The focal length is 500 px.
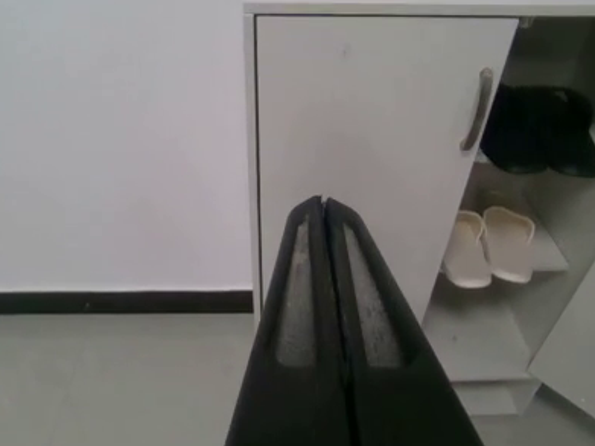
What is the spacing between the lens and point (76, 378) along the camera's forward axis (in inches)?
45.17

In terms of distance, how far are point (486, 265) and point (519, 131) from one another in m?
0.252

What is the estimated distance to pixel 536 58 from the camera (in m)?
0.916

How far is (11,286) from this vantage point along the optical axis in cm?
121.0

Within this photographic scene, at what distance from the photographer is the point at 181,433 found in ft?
3.503

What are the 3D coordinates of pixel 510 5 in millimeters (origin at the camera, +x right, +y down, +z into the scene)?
(220, -225, 525)

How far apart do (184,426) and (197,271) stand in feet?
1.168

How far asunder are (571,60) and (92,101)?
2.872 feet

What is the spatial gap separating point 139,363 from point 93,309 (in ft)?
0.646

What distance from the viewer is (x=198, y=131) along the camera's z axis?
0.960m

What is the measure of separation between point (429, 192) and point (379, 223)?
3.17 inches

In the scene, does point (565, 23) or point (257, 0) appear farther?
point (565, 23)

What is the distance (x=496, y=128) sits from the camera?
0.763 meters

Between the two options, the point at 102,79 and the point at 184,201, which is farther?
the point at 184,201

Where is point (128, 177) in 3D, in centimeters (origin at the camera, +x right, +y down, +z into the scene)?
(-35.0, -9.4, 102.1)

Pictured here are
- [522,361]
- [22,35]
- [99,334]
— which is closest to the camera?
[22,35]

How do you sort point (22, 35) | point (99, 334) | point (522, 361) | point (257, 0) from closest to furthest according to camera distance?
1. point (257, 0)
2. point (22, 35)
3. point (522, 361)
4. point (99, 334)

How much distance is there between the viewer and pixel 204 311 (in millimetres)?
1278

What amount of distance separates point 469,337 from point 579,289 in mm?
288

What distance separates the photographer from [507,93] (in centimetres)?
82.2

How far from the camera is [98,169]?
39.62 inches

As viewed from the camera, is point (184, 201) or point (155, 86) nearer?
point (155, 86)

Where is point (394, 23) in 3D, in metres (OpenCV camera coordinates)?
(0.102, -0.210, 0.532)
